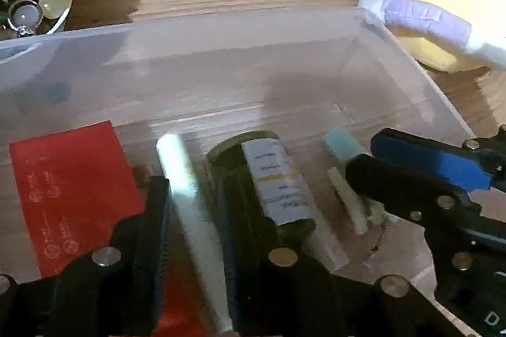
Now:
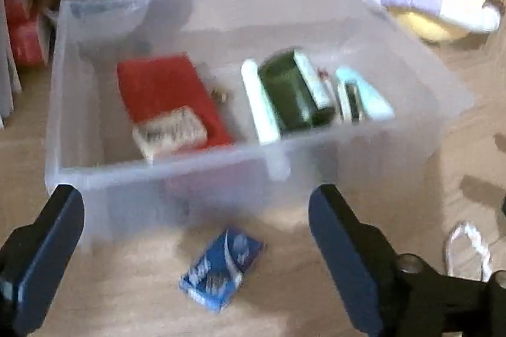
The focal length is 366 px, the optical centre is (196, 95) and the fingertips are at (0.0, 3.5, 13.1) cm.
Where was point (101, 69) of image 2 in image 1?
out of view
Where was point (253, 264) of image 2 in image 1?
out of view
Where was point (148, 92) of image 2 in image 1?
[48, 192]
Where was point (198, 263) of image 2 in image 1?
out of view
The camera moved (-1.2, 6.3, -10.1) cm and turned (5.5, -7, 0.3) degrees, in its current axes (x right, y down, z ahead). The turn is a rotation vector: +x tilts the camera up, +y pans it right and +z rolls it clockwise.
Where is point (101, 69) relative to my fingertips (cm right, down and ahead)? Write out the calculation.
In image 1: out of view, so can't triangulate
Estimated depth: about 29.7 cm
Right of the camera: about -7.9 cm
Down from the camera: about -2.2 cm
Offset = (right, down, depth) - fingertips = (-7.9, -2.2, 29.7) - (0.0, 3.5, 13.1) = (-7.9, -5.7, 16.6) cm
Between the fingers? no
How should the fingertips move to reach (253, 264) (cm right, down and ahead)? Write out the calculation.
In image 1: out of view, so can't triangulate
Estimated depth: about 19.0 cm
Right of the camera: about 3.3 cm
Down from the camera: about 9.6 cm
Offset = (right, down, depth) - fingertips = (3.3, 9.6, 19.0) - (0.0, 3.5, 13.1) = (3.3, 6.1, 5.9) cm
Between the fingers? no
